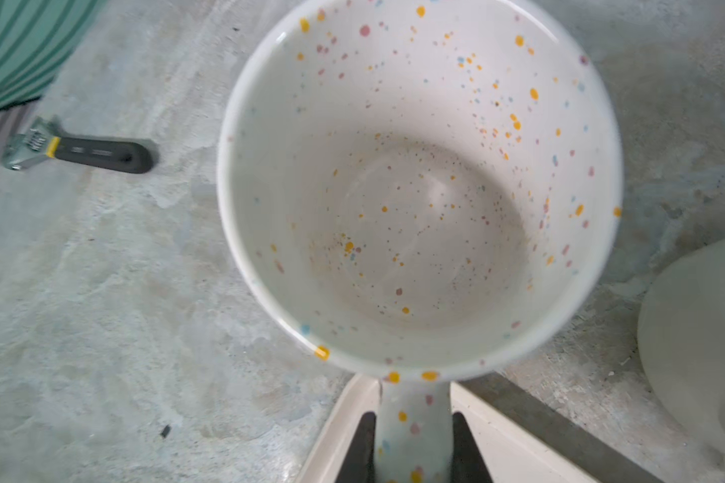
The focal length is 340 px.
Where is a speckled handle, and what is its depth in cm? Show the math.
Pixel: (413, 429)
Edge pixels: (375, 457), (451, 459)
Apparent span = √((451 - 375)² + (459 - 457)²) = 76 px
Physical span ≈ 1.7 cm
Depth = focal length · physical span / apparent span = 340 · 1.7 / 76 = 7.6 cm
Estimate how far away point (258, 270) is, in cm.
7.2
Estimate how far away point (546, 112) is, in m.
0.091
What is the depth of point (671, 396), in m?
0.132
